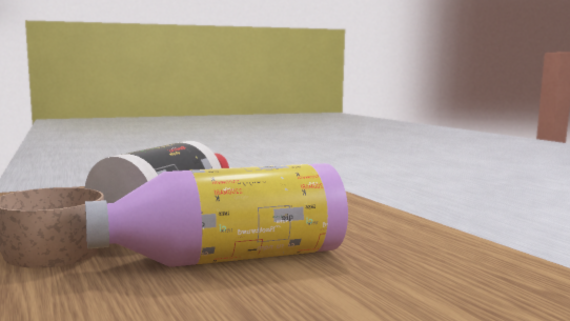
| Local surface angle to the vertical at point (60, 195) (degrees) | 1 |
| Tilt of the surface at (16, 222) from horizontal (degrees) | 89 |
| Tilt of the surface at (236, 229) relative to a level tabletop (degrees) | 86 |
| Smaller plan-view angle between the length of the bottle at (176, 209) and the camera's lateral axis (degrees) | 22 |
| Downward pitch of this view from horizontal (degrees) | 9 |
